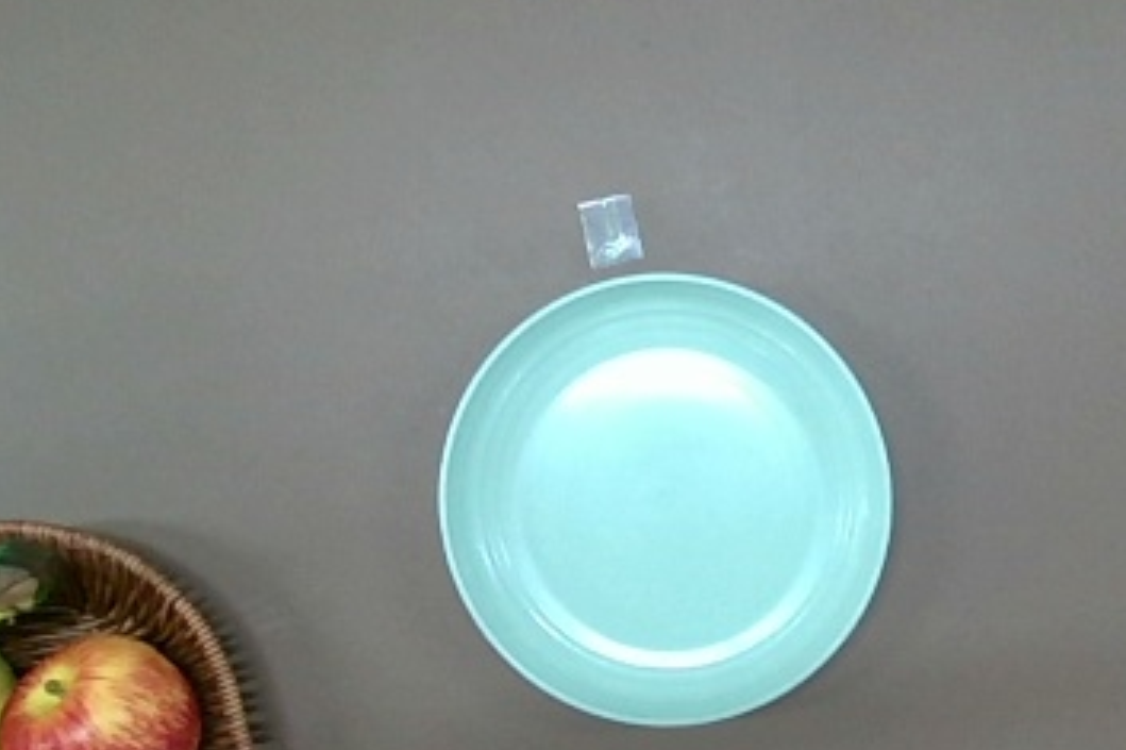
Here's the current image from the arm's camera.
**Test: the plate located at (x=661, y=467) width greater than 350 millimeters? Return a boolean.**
False

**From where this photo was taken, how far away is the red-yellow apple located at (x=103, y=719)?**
501 millimeters.

